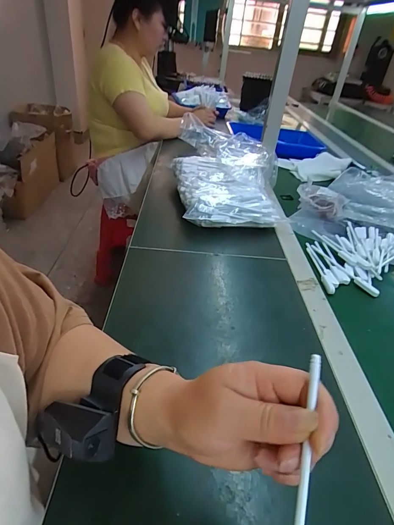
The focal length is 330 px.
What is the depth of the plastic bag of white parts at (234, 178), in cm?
79.9
